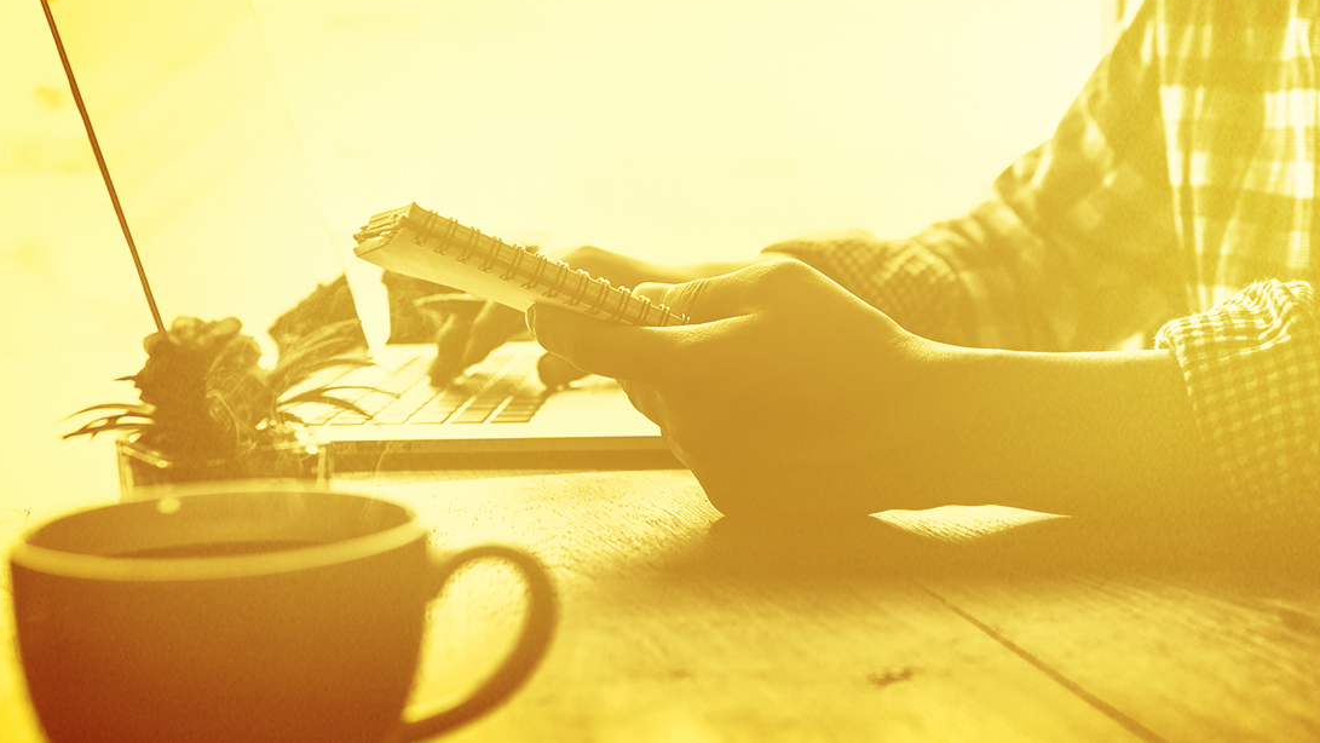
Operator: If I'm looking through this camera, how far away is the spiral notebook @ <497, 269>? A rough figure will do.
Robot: 42 cm
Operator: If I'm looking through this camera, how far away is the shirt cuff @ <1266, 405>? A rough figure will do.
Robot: 46 cm
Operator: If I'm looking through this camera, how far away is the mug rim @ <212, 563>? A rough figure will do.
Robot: 23 cm
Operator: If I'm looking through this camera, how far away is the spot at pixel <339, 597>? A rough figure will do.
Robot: 23 cm
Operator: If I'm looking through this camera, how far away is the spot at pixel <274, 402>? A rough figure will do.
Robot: 45 cm
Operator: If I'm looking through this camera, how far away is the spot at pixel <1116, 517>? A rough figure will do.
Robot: 48 cm
